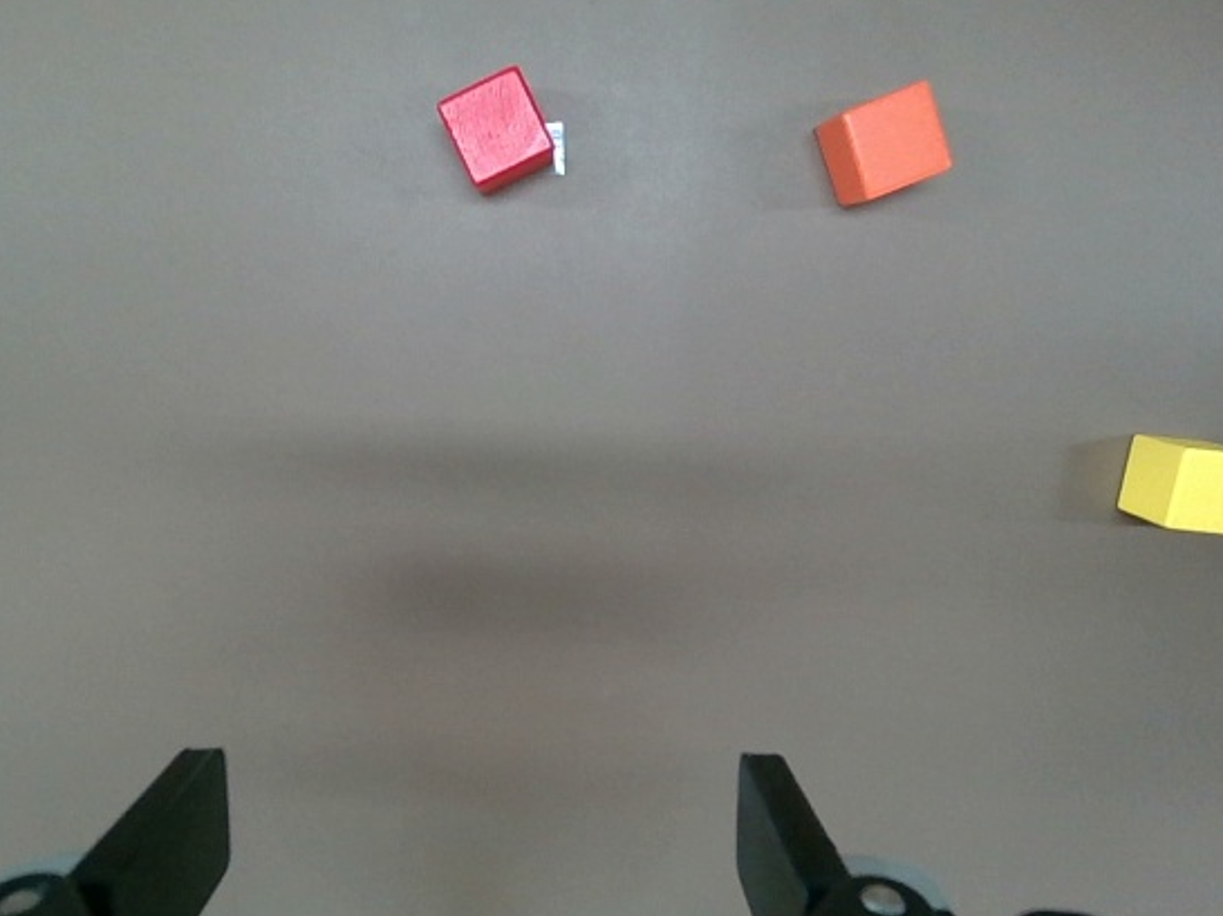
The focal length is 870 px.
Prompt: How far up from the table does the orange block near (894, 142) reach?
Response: approximately 5.0 centimeters

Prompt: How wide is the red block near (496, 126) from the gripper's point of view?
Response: approximately 4.8 centimeters

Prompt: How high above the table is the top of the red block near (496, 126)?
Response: approximately 5.0 centimeters

